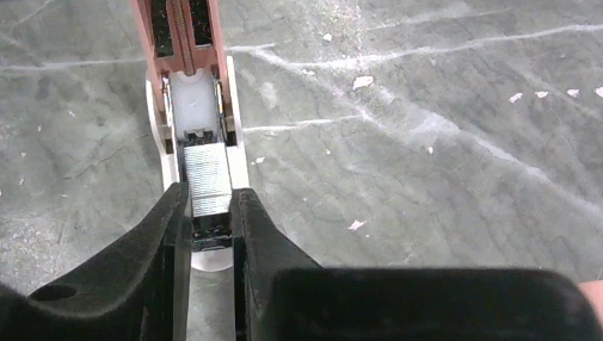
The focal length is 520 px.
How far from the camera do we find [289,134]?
17.7 cm

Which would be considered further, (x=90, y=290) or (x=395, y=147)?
(x=395, y=147)

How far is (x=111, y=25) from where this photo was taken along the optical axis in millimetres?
175

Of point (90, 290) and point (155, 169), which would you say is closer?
point (90, 290)

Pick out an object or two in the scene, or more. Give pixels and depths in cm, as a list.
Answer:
- open pink stapler (179, 18): 13.4 cm

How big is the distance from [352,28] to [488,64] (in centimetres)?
4.9

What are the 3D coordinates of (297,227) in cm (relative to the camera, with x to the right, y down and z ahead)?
(-0.2, 1.8, 17.4)

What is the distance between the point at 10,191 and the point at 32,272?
2.9 centimetres

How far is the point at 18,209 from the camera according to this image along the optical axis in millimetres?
165

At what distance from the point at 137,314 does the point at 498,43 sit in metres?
0.17

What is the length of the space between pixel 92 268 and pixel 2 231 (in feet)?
0.34

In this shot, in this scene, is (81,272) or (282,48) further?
(282,48)

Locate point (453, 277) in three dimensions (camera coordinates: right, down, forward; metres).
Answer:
(0.010, 0.007, 0.036)

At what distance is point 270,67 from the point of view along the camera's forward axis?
0.588ft

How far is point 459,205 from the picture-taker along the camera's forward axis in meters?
0.18

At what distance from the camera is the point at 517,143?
0.18 m

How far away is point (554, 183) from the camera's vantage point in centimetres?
18.4

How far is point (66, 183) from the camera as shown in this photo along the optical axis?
0.17 meters
